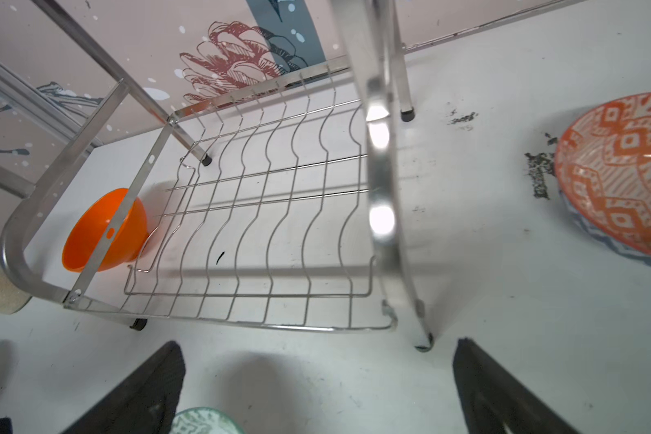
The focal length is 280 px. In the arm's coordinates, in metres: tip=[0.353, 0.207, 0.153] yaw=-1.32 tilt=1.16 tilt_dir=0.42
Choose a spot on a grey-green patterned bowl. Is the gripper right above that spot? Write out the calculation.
Grey-green patterned bowl: pixel (204, 426)
Going straight down, the gripper lands at: (386, 390)
Gap right in the picture ~ -0.125 m
Gap up in the picture ~ -0.019 m
Picture right, in the arm's axes = (cos(yaw), sin(yaw)) = (cos(-1.32), sin(-1.32)) = (0.248, -0.969)
Picture up, in the arm's axes = (-sin(yaw), cos(yaw)) = (0.969, 0.248)
Move = gap right * picture right + gap up * picture up = -0.125 * (0.248, -0.969) + (-0.019) * (0.969, 0.248) = (-0.049, 0.116) m
New position = tip + move = (0.353, 0.207) + (-0.049, 0.116) = (0.304, 0.323) m
Distance to move = sqrt((-0.049)**2 + 0.116**2) = 0.126 m
Lined up (within 0.02 m)? 0.126 >= 0.02, so no
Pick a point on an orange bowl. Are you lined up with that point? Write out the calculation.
Orange bowl: pixel (87, 232)
Going straight down, the gripper lands at: (386, 390)
Gap right in the picture ~ -0.380 m
Gap up in the picture ~ 0.181 m
Picture right, in the arm's axes = (cos(yaw), sin(yaw)) = (cos(-1.32), sin(-1.32)) = (0.248, -0.969)
Picture up, in the arm's axes = (-sin(yaw), cos(yaw)) = (0.969, 0.248)
Move = gap right * picture right + gap up * picture up = -0.380 * (0.248, -0.969) + 0.181 * (0.969, 0.248) = (0.081, 0.413) m
New position = tip + move = (0.353, 0.207) + (0.081, 0.413) = (0.434, 0.620) m
Distance to move = sqrt(0.081**2 + 0.413**2) = 0.421 m
Lined up (within 0.02 m)? 0.421 >= 0.02, so no
